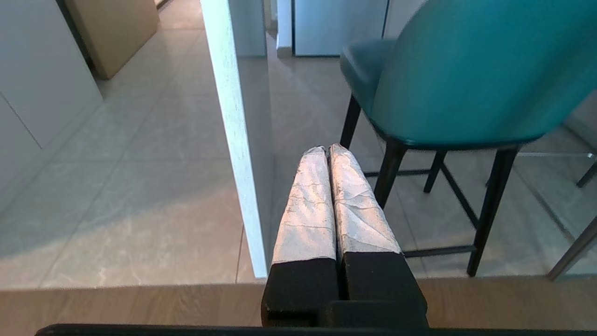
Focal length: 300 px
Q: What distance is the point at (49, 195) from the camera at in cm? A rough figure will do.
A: 122
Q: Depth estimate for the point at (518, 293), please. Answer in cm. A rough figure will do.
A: 94
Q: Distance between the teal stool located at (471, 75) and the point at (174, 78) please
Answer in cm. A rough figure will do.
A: 194
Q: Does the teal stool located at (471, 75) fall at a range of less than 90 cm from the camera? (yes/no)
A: Yes.
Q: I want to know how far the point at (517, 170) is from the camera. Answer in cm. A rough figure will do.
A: 134
